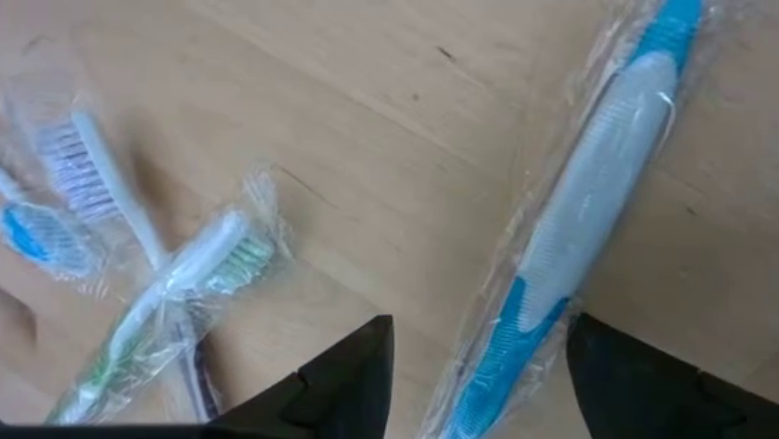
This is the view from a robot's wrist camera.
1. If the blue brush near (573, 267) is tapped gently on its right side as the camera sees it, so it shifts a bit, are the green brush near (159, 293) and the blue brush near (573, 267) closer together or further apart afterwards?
closer together
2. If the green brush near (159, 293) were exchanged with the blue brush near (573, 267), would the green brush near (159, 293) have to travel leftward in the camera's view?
no
